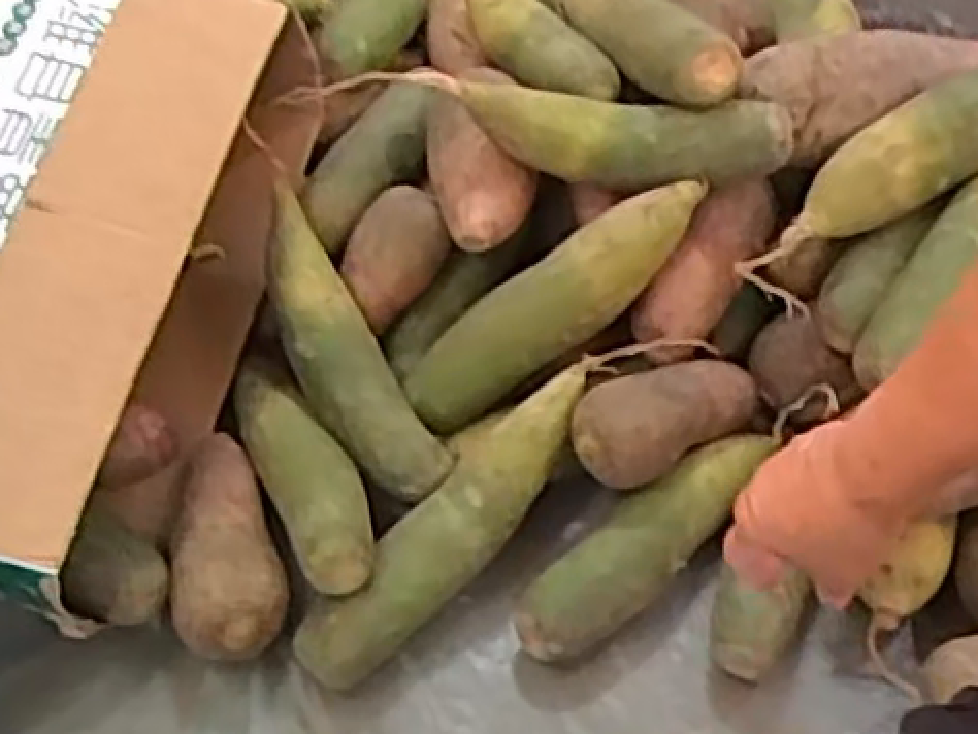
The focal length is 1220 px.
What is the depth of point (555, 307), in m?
0.73
